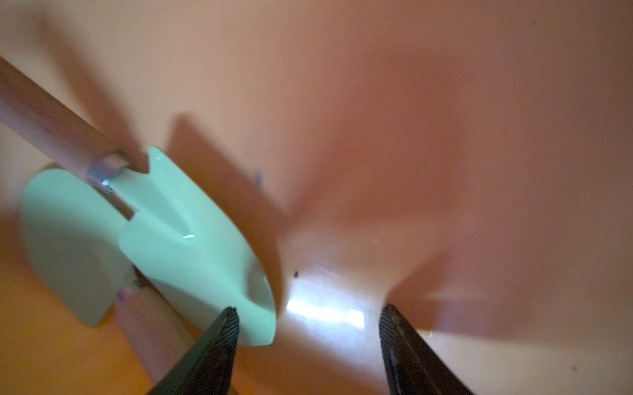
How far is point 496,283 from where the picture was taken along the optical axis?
0.262 feet

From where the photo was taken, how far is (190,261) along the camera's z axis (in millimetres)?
115

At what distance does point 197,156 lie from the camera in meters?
0.106

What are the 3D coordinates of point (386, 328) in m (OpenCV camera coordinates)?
(0.032, 0.053, 0.092)

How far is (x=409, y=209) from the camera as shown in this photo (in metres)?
0.084

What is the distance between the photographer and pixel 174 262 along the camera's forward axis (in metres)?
0.118

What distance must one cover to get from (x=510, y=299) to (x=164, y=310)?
15.4 centimetres

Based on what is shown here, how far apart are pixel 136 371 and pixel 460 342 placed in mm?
161

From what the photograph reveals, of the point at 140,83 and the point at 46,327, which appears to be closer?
the point at 140,83

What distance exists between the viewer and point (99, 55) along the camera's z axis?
11.1 cm

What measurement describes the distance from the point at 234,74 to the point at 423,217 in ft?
0.307

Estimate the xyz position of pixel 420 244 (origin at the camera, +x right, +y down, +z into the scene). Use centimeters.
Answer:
(4.2, 1.8, 8.5)

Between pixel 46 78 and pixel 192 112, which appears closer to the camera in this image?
pixel 192 112

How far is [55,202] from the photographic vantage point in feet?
0.440

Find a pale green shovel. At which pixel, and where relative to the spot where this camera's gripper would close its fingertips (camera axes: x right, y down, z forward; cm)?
[191, 246], offset (-6.1, -2.5, 1.8)

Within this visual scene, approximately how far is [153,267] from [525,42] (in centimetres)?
18.0

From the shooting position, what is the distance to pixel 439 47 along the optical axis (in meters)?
0.073

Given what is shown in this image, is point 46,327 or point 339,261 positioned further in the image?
point 46,327
